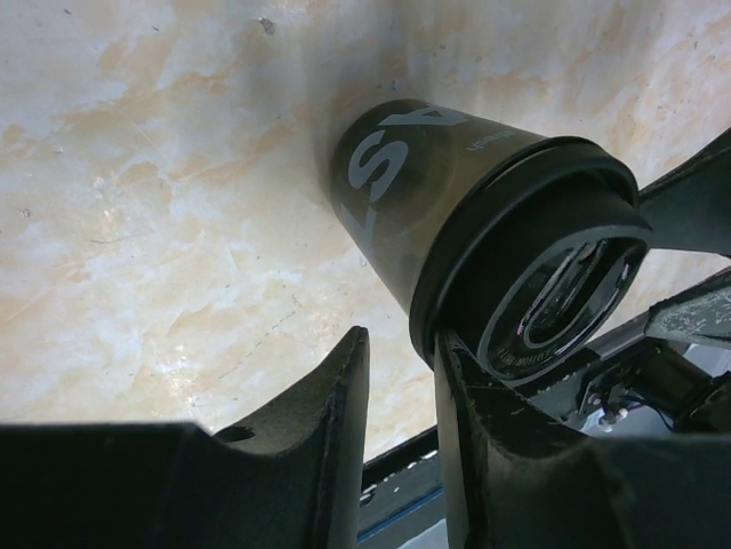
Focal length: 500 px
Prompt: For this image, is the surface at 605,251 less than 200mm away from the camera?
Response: yes

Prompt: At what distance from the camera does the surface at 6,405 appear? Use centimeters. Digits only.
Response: 20.4

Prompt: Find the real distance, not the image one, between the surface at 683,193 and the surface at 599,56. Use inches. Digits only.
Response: 4.8

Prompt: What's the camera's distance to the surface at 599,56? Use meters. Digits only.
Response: 0.261

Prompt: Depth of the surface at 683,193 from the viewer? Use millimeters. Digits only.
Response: 177

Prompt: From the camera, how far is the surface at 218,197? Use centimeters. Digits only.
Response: 20.1

